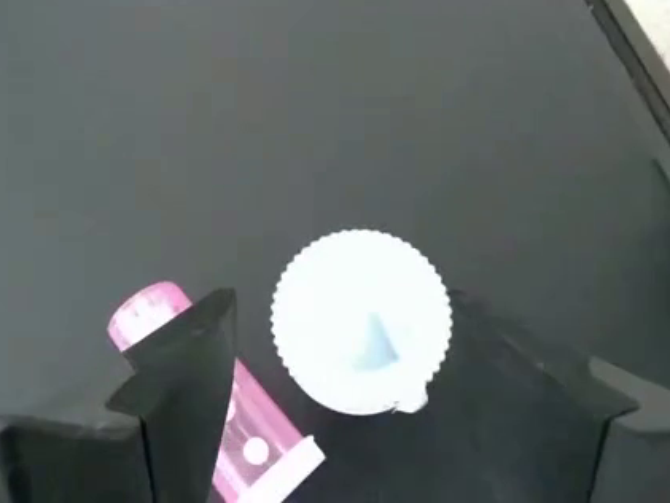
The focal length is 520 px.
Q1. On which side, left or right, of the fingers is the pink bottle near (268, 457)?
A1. left

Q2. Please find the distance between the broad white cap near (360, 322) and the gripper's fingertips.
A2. 1.7 cm

